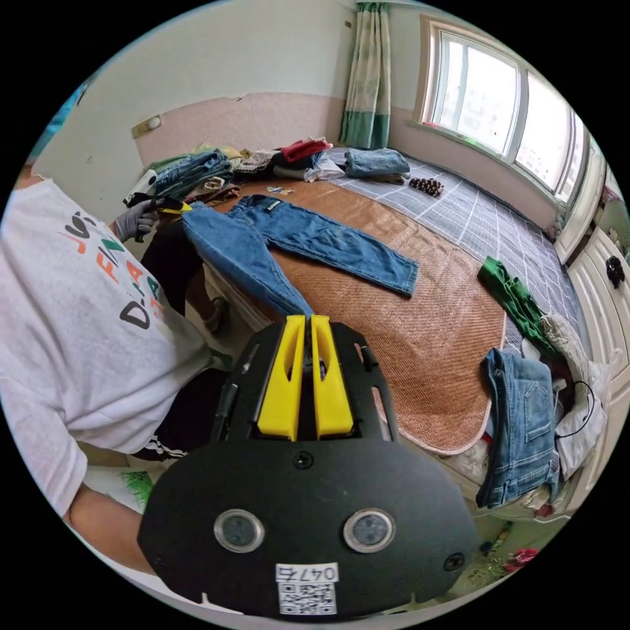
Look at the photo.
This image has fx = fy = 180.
> Check if the surface at (241, 203) is closer to camera than the surface at (424, 405).
No.
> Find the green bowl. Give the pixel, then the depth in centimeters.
I don't see the green bowl anywhere in the frame.
> Is the surface at (405, 168) nearer to the camera than the mat @ (426, 328), or the other way round? Answer in a sentence.
The mat @ (426, 328) is closer.
> Find any jeans. Give the pixel, then the depth in centimeters.
(315, 239), 47.7 cm
> Is it the case that the bed @ (367, 262) lies farther from the camera than the surface at (402, 199)?
No.
